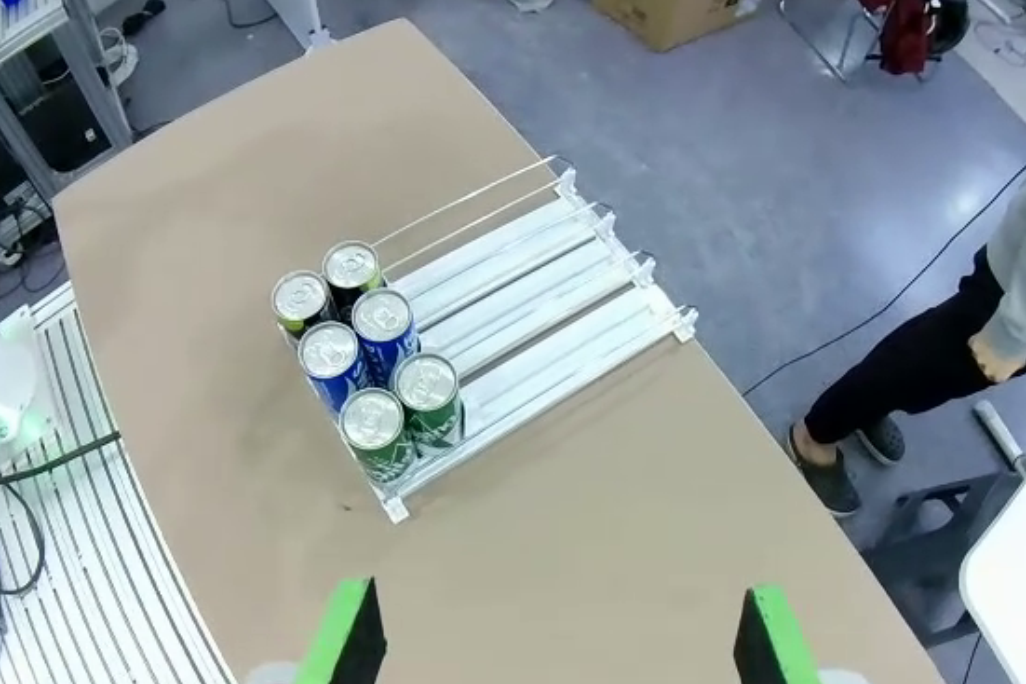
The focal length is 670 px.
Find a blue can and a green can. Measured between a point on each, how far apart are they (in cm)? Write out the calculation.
Blue can: at (328, 353), depth ≈ 53.4 cm
Green can: at (373, 431), depth ≈ 51.5 cm
Difference across the image ≈ 7.8 cm
Depth difference = 53.4 − 51.5 = 1.9 cm
Distance = √(difference across the image² + depth difference²) = √(7.8² + 1.9²) = 8.0 cm
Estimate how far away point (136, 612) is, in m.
0.69
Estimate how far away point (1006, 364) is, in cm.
83.4
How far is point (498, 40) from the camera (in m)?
2.08
